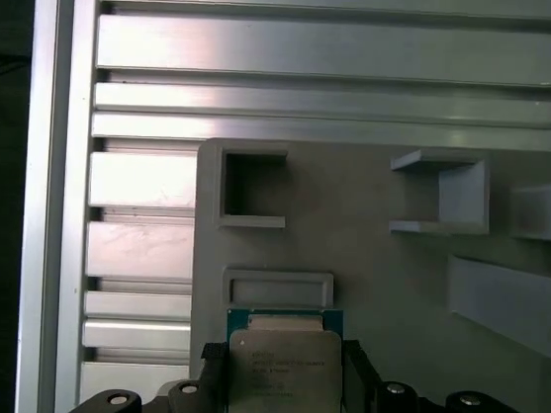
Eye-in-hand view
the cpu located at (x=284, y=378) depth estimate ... 147 millimeters
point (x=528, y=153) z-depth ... 225 millimeters
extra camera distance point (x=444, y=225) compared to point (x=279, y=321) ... 26 millimeters
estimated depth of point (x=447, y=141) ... 229 millimeters
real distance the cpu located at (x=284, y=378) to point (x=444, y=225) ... 99 millimeters
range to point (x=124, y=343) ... 219 millimeters
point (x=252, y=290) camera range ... 206 millimeters
